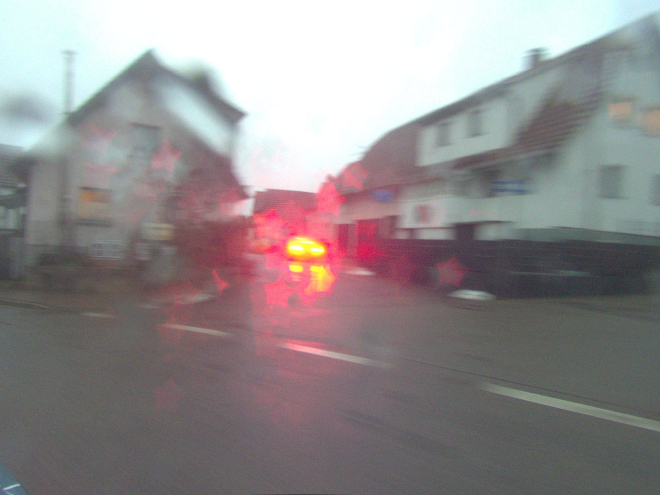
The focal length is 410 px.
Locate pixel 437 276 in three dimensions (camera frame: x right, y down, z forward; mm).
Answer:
(3174, 822, 12392)

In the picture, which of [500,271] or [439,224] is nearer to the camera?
[500,271]

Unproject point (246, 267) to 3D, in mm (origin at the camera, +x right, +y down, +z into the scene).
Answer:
(-2959, 696, 14454)

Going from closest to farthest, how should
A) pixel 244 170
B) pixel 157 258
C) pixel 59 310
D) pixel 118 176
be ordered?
pixel 59 310 → pixel 157 258 → pixel 244 170 → pixel 118 176

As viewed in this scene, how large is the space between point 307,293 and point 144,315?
490 cm

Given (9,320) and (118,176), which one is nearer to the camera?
(9,320)

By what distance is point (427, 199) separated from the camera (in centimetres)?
1700

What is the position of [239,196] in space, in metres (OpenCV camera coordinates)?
(-3.04, -1.66, 13.55)

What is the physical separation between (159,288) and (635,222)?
15.7 metres

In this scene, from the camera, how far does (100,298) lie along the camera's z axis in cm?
1127

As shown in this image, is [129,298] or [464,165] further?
[464,165]

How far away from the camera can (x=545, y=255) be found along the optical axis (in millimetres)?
10730

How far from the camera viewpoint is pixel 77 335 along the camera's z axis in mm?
14978

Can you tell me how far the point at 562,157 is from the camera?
13178mm

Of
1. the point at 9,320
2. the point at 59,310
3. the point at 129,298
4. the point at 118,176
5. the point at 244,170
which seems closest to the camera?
the point at 9,320

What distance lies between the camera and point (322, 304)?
9782 mm

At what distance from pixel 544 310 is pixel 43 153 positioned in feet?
55.1

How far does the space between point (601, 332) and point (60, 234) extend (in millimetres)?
16701

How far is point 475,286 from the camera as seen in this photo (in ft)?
36.4

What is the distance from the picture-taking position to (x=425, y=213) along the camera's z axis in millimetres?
16871

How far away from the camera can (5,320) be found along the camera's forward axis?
8515mm

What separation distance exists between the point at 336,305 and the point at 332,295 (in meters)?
1.35

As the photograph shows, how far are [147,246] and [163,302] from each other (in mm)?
2493
